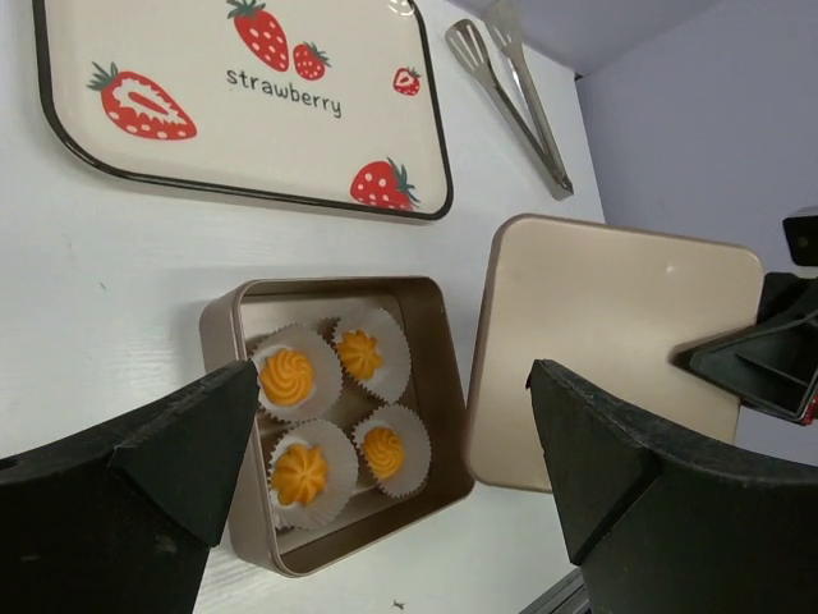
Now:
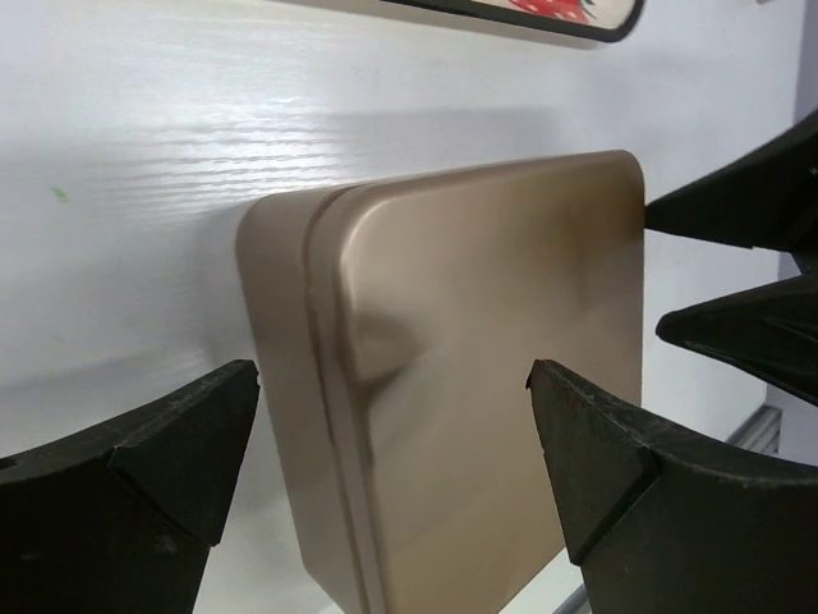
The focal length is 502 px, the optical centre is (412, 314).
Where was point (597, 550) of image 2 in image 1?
on the gripper
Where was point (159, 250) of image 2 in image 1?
[148, 317]
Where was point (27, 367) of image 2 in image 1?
[71, 370]
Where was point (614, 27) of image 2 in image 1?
[434, 212]
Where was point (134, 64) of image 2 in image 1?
[147, 230]
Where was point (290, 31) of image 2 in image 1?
[228, 216]
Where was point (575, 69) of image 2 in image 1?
[413, 236]
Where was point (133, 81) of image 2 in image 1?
[145, 237]
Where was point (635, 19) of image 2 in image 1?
[448, 208]
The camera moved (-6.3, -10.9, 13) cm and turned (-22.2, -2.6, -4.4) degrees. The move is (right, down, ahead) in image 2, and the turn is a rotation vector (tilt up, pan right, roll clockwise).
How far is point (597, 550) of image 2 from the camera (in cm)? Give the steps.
Same point in image 1: it moves with the camera, so can't triangulate
Depth by eye ~ 10.0 cm
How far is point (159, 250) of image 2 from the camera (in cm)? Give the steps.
Same point in image 1: (148, 317)
Lens distortion: small
Without the rotation = (148, 317) rotated by (22.2, 2.6, 4.4) degrees = (164, 94)
Parallax in y = 94 - 250 = -156 px
Pixels from centre = 94 - 314 = -220 px
Depth = (focal length * move down - pixels from centre * move ahead) / parallax = (502 * (-10.9) - (-220) * 13) / (-156) = (-5471.8 - (-2860)) / (-156) = -2611.8 / (-156) = 16.7 cm
